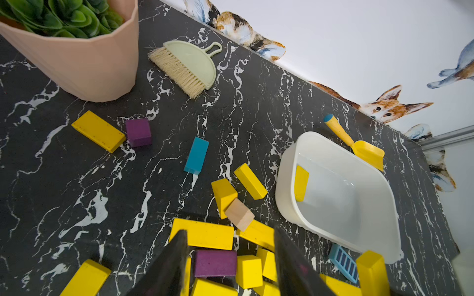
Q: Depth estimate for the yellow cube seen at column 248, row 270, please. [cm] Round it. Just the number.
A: 23
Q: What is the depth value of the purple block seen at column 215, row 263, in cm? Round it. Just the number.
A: 23
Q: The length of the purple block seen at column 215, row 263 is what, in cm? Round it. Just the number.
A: 6
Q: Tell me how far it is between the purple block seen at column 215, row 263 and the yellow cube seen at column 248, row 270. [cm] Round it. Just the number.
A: 5
